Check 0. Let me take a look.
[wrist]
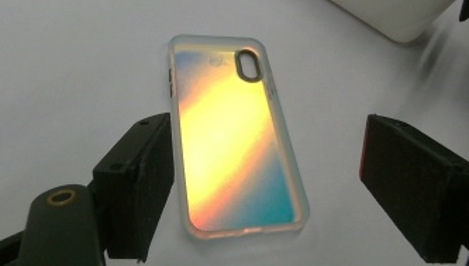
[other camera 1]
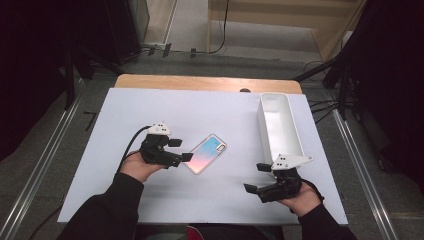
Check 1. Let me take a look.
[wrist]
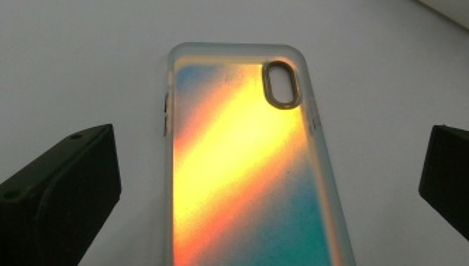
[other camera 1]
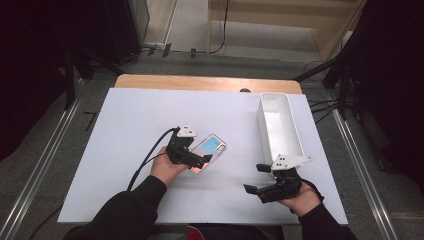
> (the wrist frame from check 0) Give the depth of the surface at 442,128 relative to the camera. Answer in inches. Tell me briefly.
Somewhere near 10.1 in.
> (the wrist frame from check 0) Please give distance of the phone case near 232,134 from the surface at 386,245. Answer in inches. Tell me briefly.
Roughly 4.7 in in a straight line.
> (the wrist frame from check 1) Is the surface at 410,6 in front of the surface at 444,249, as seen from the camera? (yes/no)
no
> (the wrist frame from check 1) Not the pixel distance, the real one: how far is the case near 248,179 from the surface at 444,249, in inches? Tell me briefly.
About 3.7 in, straight-line.
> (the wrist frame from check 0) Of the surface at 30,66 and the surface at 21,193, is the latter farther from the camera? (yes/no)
no
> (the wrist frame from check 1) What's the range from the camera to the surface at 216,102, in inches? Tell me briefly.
It's 6.2 in away.
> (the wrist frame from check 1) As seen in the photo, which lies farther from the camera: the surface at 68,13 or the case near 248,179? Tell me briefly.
The surface at 68,13 sits farther back.
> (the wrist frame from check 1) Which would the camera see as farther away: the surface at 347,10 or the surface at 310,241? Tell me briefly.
The surface at 347,10, it's more distant.
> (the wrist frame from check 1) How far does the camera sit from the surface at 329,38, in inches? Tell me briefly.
About 7.6 in.
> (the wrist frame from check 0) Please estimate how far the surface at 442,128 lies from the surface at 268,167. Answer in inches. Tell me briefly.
Roughly 6.6 in in a straight line.
